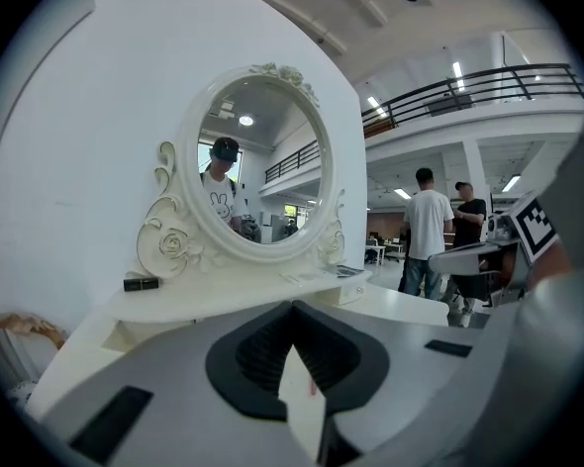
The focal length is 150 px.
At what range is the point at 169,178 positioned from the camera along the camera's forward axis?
257 mm

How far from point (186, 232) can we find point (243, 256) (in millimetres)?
146

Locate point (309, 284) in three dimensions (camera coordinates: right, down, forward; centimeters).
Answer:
(4.6, 13.6, 38.6)

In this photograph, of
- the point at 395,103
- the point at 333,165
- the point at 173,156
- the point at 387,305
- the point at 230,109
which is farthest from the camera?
the point at 395,103

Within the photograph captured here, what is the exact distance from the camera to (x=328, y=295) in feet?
1.575

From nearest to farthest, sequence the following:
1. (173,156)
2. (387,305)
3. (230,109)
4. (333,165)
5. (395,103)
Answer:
(173,156) < (230,109) < (387,305) < (333,165) < (395,103)

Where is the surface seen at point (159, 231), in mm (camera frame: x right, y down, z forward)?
(-284, -2, 259)

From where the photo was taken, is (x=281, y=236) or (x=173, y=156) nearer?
(x=173, y=156)

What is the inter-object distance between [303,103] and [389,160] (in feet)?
9.496

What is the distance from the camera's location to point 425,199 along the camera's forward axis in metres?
1.101

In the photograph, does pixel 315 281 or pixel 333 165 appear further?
pixel 333 165

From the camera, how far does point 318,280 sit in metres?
0.415

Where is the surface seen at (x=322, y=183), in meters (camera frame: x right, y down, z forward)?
(0.118, -0.195, 0.556)

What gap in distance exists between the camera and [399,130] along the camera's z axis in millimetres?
1952

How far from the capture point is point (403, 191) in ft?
13.053

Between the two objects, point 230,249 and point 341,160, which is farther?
point 341,160

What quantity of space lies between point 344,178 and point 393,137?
257.7cm

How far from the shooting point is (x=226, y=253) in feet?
1.143

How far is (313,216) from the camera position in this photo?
0.529 metres

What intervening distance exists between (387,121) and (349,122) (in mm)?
2889

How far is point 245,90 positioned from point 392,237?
6.600 m

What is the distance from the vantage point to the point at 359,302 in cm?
46.8

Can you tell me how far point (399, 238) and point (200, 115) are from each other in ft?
21.871
